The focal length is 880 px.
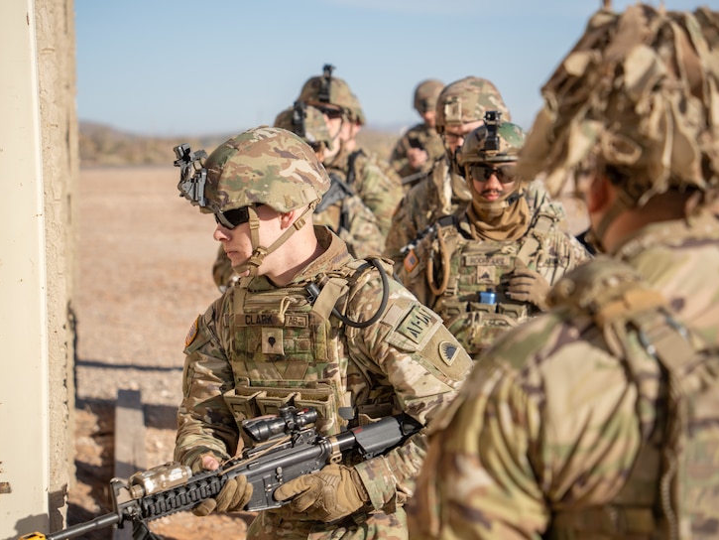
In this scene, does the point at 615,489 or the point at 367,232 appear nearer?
the point at 615,489

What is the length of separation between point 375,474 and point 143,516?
816 millimetres

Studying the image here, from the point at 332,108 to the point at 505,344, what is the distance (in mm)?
6824

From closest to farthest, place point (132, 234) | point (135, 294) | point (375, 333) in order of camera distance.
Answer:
1. point (375, 333)
2. point (135, 294)
3. point (132, 234)

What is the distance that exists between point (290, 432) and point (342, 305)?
503 millimetres

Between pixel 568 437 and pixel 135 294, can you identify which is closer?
pixel 568 437

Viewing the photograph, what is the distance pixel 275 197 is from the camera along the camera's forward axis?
335cm

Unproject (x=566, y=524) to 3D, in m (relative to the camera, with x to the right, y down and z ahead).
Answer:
(0.43, 0.52, 1.81)

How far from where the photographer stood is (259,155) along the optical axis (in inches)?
134

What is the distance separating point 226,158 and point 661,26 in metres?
1.89

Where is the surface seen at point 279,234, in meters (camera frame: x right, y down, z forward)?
(-0.31, -0.14, 3.43)

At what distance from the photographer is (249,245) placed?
338cm

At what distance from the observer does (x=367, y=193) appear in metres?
7.79

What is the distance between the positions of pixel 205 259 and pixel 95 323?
20.5 feet

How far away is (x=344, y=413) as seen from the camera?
332 cm

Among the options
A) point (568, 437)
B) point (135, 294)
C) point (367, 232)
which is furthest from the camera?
point (135, 294)

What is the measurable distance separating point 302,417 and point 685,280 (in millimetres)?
1765

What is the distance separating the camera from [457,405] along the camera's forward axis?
1.83m

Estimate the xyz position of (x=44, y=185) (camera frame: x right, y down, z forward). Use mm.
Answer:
(-1243, -334, 3460)

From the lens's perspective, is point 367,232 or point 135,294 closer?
point 367,232

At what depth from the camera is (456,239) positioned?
17.0 feet

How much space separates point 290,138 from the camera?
3545 mm

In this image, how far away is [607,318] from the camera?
5.61 feet
